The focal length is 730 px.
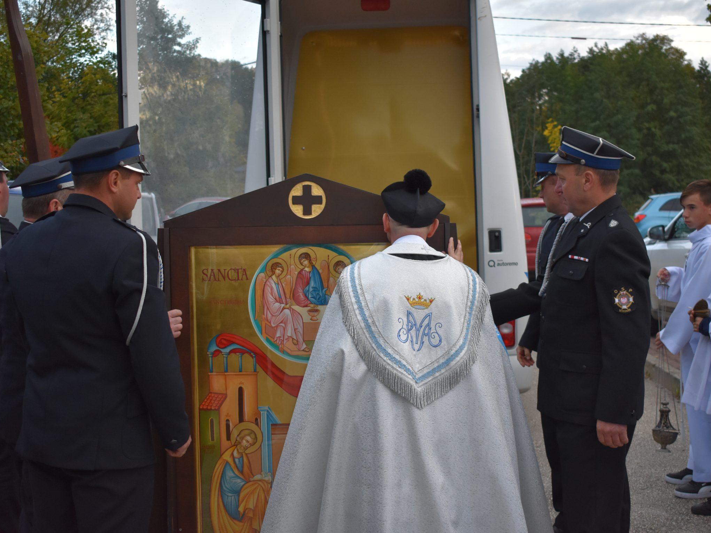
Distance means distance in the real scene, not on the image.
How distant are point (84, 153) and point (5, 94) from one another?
1065 centimetres

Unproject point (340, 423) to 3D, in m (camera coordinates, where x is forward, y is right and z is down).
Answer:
(2.37, -0.05, 0.51)

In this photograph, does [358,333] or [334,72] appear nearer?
[358,333]

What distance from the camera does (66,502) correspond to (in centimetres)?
242

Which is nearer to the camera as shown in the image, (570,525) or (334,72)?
(570,525)

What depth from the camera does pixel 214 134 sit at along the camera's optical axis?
420cm

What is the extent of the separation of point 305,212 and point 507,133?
231 centimetres

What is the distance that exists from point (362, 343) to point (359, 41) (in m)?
3.59

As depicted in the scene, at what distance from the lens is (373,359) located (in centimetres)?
238

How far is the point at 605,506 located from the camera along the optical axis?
2.78 m

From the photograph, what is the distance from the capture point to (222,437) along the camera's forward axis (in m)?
2.85

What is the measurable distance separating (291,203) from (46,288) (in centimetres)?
91

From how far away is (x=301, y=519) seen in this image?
7.98ft

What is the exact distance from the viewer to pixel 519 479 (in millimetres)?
2618

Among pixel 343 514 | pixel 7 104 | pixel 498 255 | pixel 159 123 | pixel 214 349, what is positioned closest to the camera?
pixel 343 514

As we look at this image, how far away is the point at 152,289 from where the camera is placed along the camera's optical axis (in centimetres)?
234

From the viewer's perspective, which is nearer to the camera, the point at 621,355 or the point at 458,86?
the point at 621,355

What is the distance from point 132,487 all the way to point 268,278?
891mm

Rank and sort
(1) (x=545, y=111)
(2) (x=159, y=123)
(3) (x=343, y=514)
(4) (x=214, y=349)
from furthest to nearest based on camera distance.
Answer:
(1) (x=545, y=111) → (2) (x=159, y=123) → (4) (x=214, y=349) → (3) (x=343, y=514)

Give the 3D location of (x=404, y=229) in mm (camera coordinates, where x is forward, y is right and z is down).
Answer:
(2587, 173, -129)

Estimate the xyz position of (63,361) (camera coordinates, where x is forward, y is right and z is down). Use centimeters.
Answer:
(231, -91, 30)

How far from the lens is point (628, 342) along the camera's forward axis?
267 cm

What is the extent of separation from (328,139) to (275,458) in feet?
9.97
